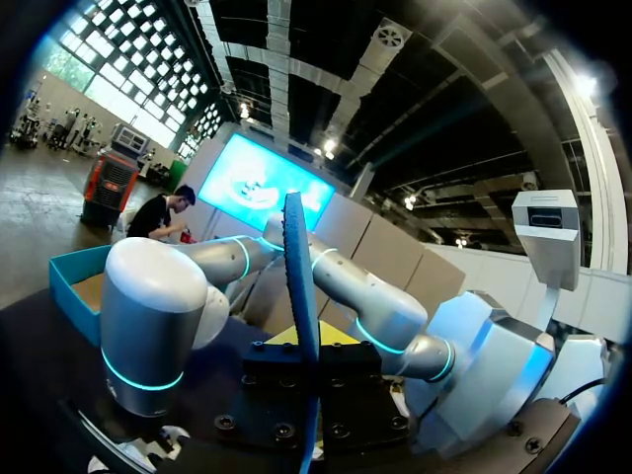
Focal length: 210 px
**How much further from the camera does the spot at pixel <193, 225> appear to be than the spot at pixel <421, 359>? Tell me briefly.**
Just about 1.70 m.

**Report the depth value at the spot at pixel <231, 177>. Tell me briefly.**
1.59 m or so.

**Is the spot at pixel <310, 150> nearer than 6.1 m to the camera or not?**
no

